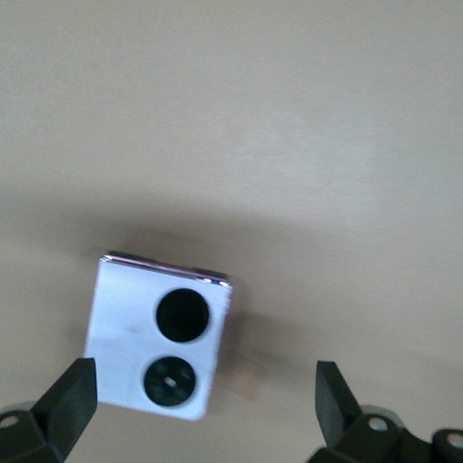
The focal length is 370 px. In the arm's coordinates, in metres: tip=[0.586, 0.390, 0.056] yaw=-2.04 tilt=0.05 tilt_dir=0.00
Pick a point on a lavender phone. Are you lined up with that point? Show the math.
Lavender phone: at (159, 336)
Going straight down, the gripper lands at: (213, 344)
Gap right in the image ≈ -0.028 m
Gap up in the image ≈ 0.005 m
Image right, in the arm's axes = (cos(yaw), sin(yaw)) = (cos(-2.04), sin(-2.04)) = (-0.452, -0.892)
Image up, in the arm's axes = (-sin(yaw), cos(yaw)) = (0.892, -0.452)
Move = gap right · image right + gap up · image up = -0.028 · (-0.452, -0.892) + 0.005 · (0.892, -0.452) = (0.017, 0.023) m
Goal = tip + move = (0.586, 0.390) + (0.017, 0.023) = (0.603, 0.413) m
Length of the move = √(0.017² + 0.023²) = 0.029 m
Lined up (within 0.02 m)? 0.029 ≥ 0.02, so no
